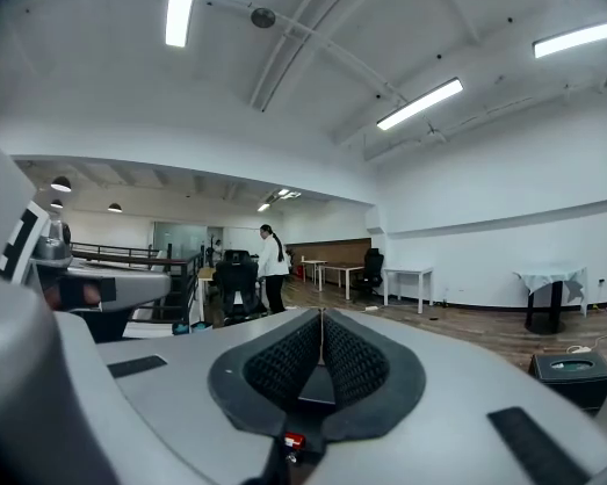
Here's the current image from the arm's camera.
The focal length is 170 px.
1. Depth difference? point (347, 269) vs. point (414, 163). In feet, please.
3.6ft.
